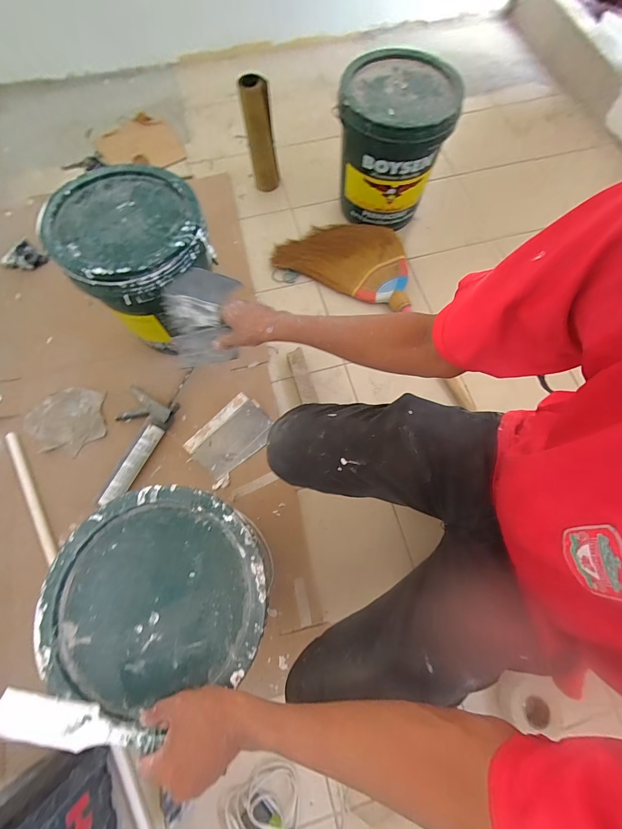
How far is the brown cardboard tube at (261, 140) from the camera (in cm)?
109.9
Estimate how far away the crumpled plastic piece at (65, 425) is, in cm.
88.6
